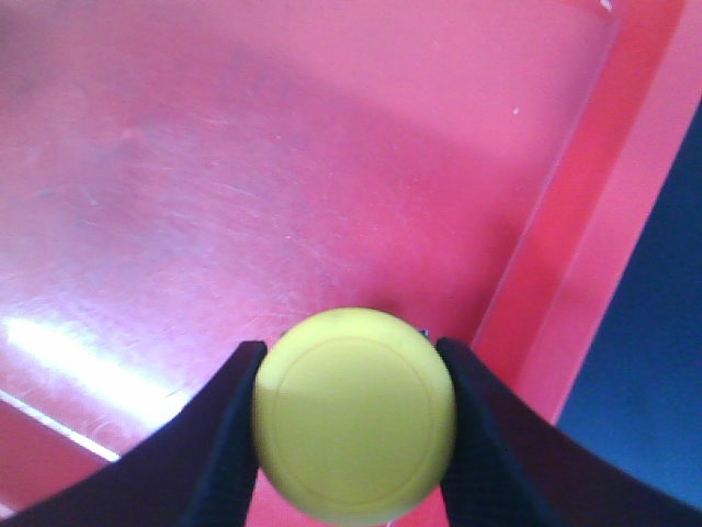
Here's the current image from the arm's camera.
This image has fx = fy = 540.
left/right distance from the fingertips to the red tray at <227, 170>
Maybe 44 mm left.
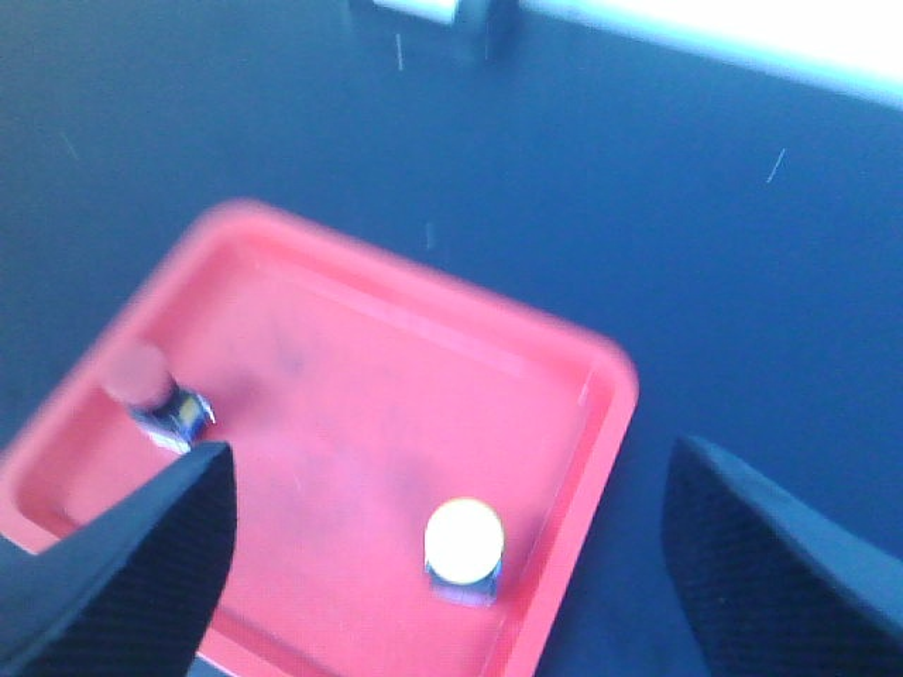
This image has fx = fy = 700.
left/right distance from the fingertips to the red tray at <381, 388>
Maybe 43 mm left.
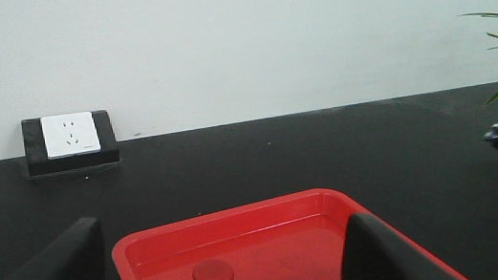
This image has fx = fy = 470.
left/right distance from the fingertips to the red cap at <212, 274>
Maybe 9 mm left.
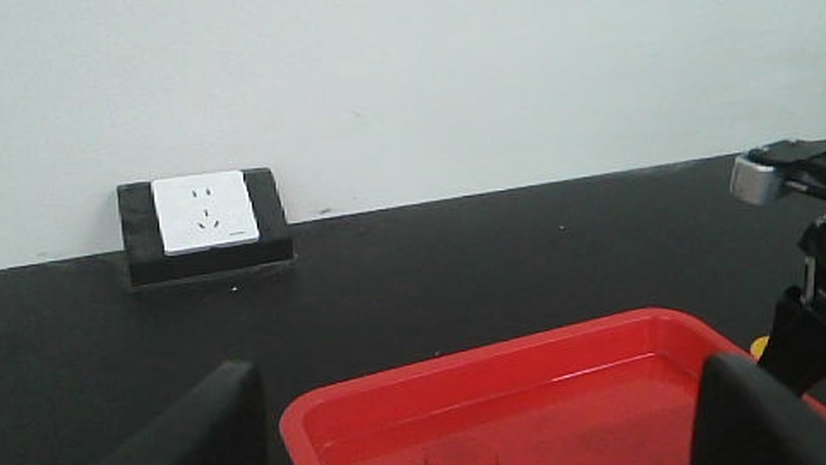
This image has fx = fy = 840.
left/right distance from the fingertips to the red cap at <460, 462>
Maybe 9 mm left.
